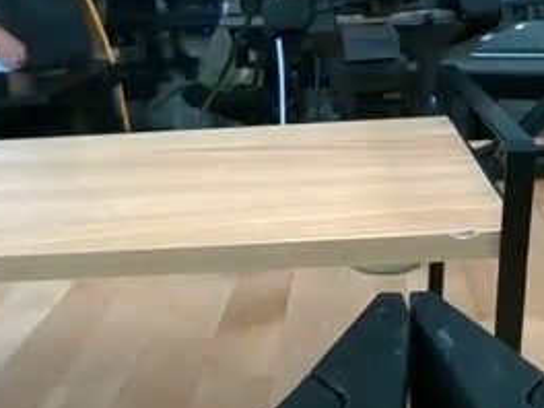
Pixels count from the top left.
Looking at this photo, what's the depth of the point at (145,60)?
Maybe 325.4 centimeters.
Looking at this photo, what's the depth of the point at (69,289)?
Maybe 57.2 centimeters.
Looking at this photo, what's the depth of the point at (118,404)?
Maybe 41.6 centimeters.
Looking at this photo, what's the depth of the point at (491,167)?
Maybe 35.9 centimeters.
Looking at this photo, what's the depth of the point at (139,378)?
Maybe 44.0 centimeters.
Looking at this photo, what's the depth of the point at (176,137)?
Maybe 43.1 centimeters.
